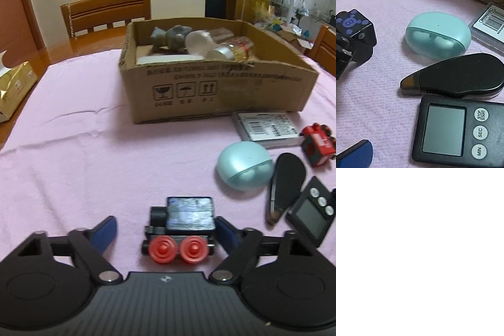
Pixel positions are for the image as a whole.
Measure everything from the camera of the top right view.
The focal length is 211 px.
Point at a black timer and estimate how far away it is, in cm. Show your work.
Pixel: (461, 132)
Edges: (459, 166), (467, 99)
Span in pixels = √((467 - 459)² + (166 - 99)²) = 67 px
Actual span ≈ 4.9 cm
Distance from the camera = focal length · actual span / span in pixels = 211 · 4.9 / 67 = 15.4 cm
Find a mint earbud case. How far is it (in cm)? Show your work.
Pixel: (438, 37)
Edges: (407, 26), (469, 45)
Span in pixels = √((469 - 407)² + (45 - 26)²) = 65 px
Actual span ≈ 5.7 cm
Distance from the camera = focal length · actual span / span in pixels = 211 · 5.7 / 65 = 18.5 cm
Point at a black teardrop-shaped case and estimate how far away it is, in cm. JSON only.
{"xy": [460, 77], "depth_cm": 16.3}
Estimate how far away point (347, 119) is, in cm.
15.8
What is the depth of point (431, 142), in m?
0.14
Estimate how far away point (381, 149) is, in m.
0.15
